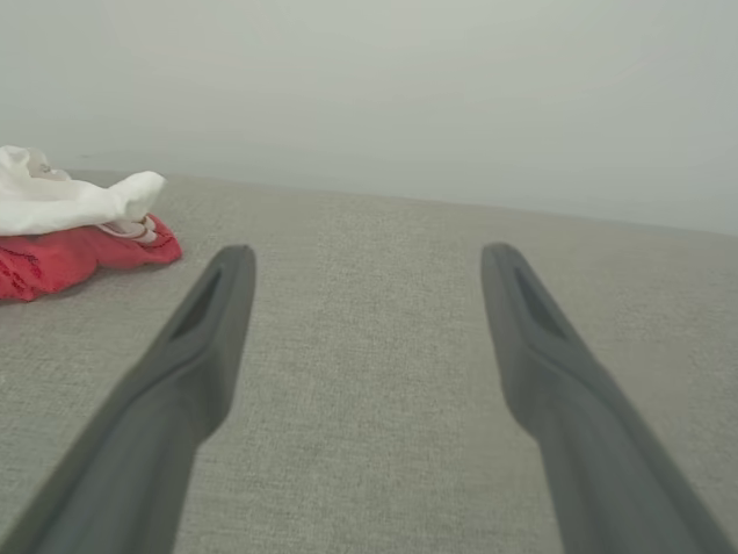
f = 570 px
From the camera, how far is point [621, 263] (cm)?
=> About 40.0cm from the camera.
Along the viewing direction, how far away is point [238, 41] (cm)?
=> 57.3cm or so.
Determine whether point [570, 268] is positioned at a distance of less than 30cm from the camera. (Y/N)
=> N
Which one is deeper in the image, point [261, 110] or point [205, 525]?
=> That's point [261, 110].
Range to point [349, 438] (cm)?
=> 25.8cm, roughly.
